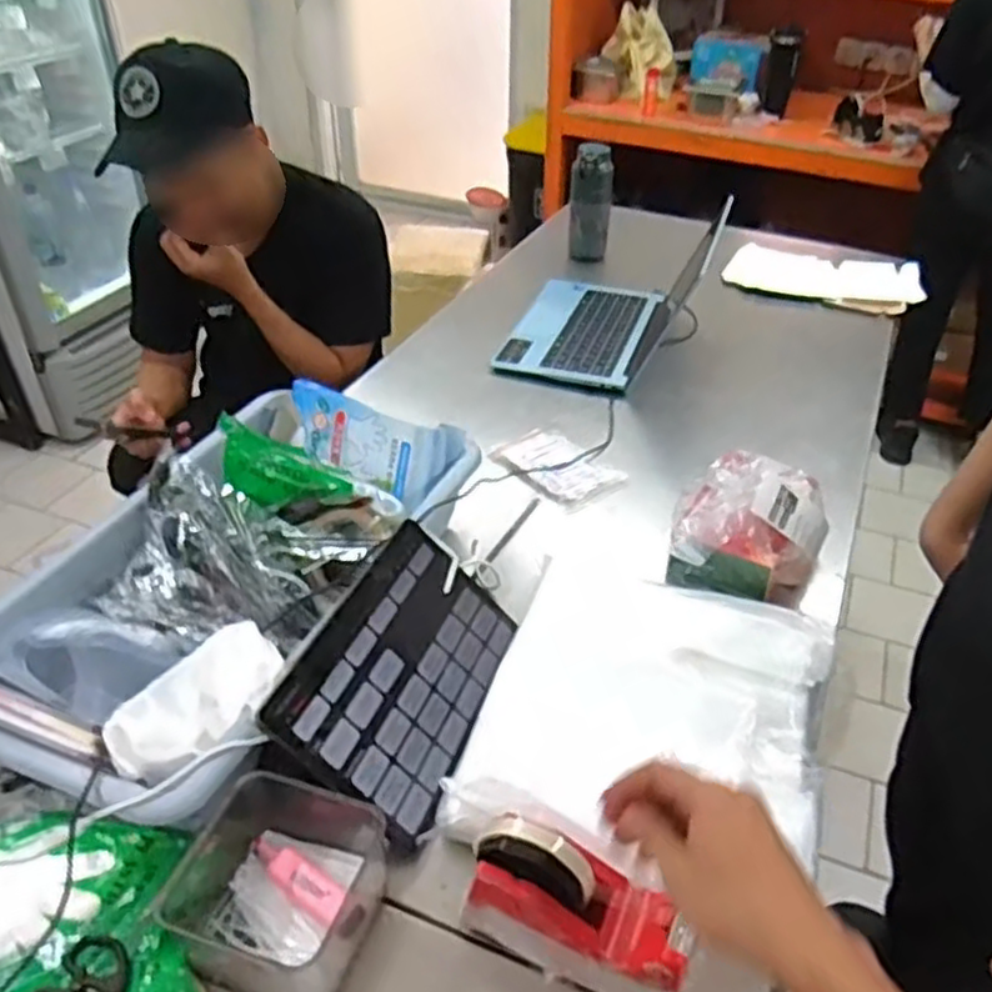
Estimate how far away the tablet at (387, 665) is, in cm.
72.8
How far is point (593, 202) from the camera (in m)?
1.526
